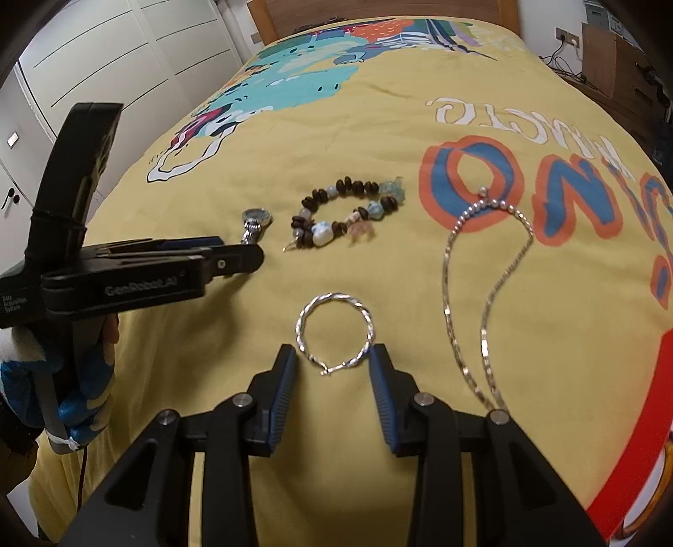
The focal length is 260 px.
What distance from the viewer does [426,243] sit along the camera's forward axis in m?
0.14

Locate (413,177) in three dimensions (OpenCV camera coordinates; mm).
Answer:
(58, -77, 170)

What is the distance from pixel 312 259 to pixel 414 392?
99 millimetres

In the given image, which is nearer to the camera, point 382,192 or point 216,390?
point 216,390

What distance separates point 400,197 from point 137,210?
1.254 ft

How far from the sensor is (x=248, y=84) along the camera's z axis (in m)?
0.59

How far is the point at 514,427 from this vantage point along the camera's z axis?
5.6cm

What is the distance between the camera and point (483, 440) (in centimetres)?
5.8

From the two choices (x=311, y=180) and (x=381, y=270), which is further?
(x=311, y=180)

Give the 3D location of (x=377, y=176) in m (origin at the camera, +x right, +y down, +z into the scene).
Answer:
(0.033, -0.080, 0.178)

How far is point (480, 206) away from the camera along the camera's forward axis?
0.474ft

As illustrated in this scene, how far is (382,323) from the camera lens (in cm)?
12.3

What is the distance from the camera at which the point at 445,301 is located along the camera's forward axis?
12.1cm

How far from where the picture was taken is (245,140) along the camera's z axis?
290mm

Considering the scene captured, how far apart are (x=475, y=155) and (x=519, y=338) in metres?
0.15

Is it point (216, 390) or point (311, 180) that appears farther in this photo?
point (311, 180)

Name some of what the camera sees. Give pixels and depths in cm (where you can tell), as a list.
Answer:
- watch (255, 222): 18.3 cm
- twisted silver bangle (334, 333)
- silver chain necklace (484, 303)

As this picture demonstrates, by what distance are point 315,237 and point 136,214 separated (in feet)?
1.08
